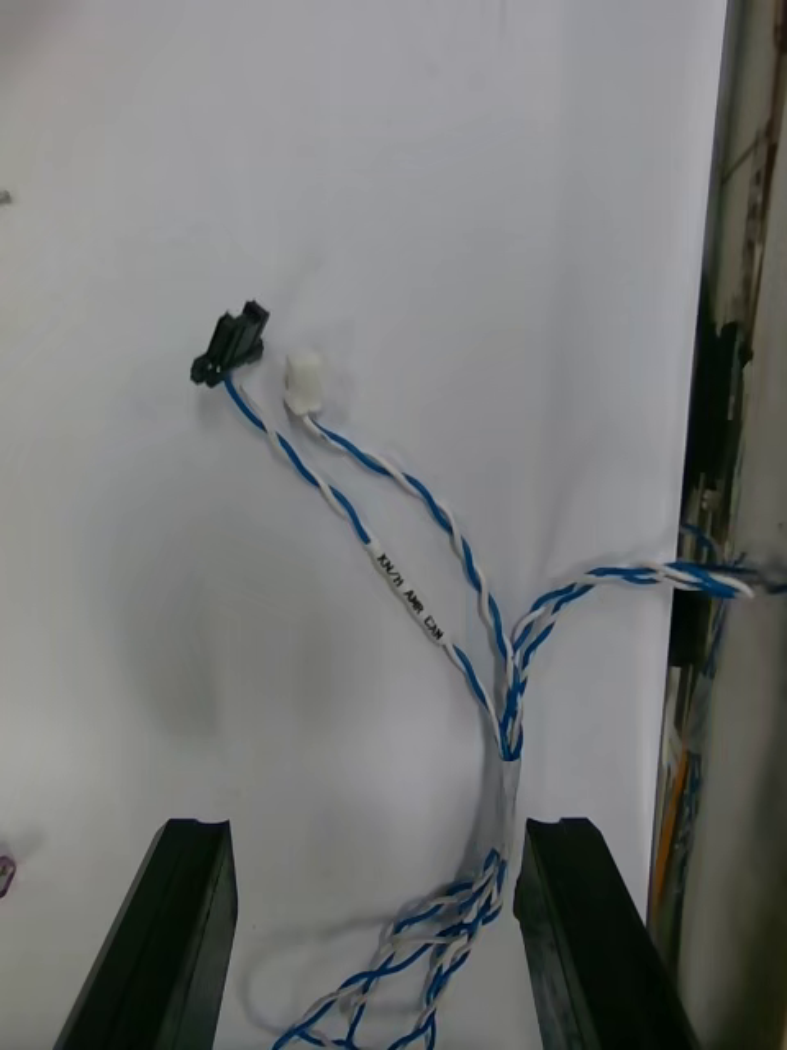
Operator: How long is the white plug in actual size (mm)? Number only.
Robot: 10
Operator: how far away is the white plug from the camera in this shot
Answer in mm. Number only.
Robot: 105
